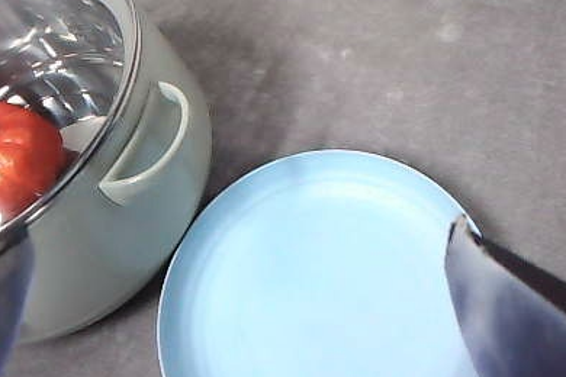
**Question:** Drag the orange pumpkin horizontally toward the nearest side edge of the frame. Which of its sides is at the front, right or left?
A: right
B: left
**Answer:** B

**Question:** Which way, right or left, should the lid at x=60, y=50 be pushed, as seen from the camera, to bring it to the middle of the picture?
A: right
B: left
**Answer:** A

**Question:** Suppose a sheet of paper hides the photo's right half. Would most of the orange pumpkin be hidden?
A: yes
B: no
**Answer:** B

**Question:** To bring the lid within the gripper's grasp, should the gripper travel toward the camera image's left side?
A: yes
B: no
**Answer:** A

